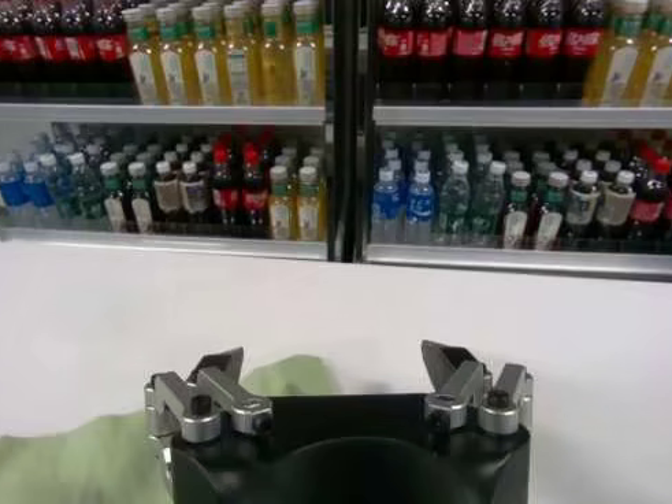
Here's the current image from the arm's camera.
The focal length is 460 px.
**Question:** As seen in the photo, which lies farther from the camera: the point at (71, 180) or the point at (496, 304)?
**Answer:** The point at (71, 180).

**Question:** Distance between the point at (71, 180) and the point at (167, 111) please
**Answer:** 35.0 centimeters.

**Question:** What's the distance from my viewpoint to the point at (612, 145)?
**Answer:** 112.9 centimeters.

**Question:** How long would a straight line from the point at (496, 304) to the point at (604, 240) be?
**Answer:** 92.6 centimeters.

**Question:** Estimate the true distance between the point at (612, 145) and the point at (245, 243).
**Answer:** 94.0 centimeters.

